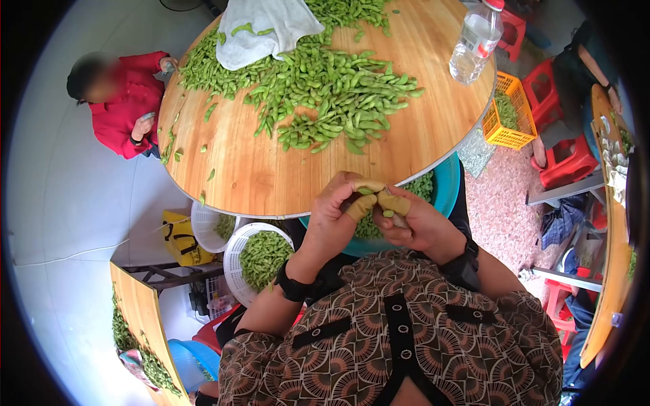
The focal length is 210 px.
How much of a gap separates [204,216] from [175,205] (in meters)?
0.238

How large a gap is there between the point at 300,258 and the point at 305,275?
0.026 m

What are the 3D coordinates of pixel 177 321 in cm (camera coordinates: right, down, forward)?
(-90.5, 75.2, 88.3)

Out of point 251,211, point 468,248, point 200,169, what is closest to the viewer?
point 468,248

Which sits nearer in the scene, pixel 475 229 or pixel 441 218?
pixel 441 218

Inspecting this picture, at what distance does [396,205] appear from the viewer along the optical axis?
25.9 cm

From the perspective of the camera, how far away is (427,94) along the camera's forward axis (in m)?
0.326

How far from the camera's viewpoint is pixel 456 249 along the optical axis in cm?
24.0

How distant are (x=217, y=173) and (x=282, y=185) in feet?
0.566

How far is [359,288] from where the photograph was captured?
0.874 feet

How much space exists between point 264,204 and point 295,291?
0.172 metres

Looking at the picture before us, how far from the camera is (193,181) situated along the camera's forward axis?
0.439 meters

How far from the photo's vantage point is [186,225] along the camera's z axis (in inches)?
41.62

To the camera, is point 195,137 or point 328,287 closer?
point 328,287

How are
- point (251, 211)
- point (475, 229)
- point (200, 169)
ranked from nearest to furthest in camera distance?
point (251, 211), point (200, 169), point (475, 229)

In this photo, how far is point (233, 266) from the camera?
952mm

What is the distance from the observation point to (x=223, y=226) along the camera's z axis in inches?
47.31

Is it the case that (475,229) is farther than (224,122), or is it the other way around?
(475,229)

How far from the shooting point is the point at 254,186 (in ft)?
1.275

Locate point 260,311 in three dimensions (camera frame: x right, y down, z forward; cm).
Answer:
(-10.0, 17.4, 28.0)

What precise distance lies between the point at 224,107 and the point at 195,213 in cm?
87.5

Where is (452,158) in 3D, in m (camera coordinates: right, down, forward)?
(0.304, -0.096, 0.418)

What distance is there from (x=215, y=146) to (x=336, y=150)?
0.294m
